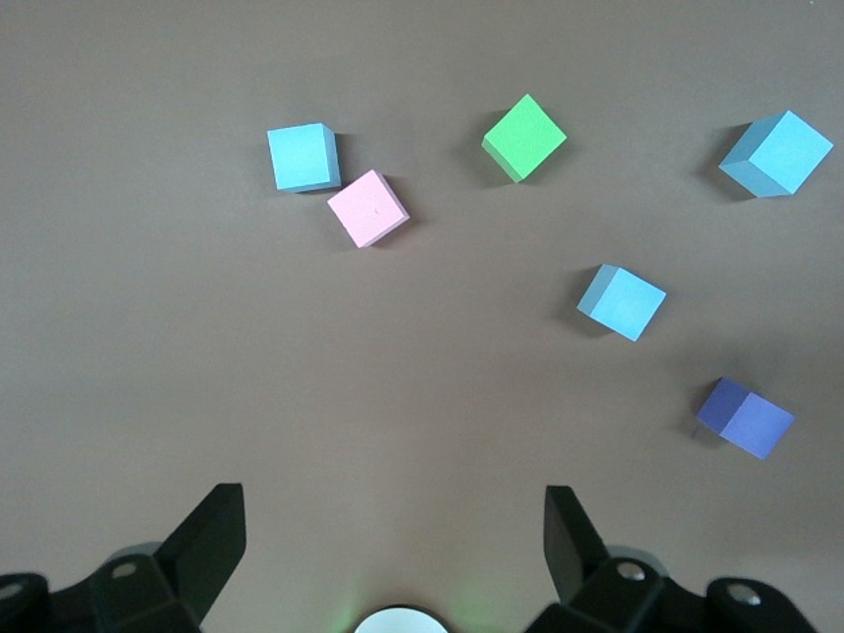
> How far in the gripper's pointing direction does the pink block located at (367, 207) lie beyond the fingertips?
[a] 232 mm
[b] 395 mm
[b]
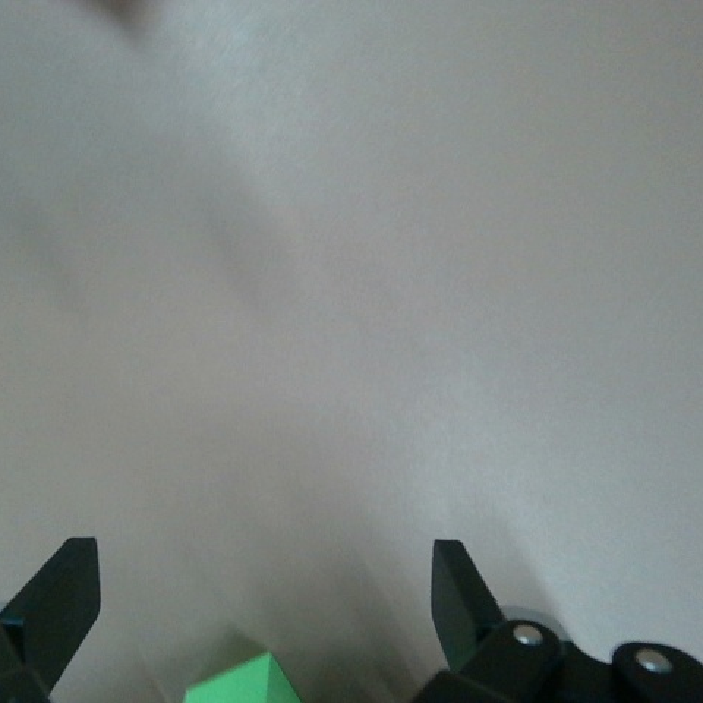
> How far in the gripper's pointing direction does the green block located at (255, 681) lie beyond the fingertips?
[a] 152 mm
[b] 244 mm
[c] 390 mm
[a]
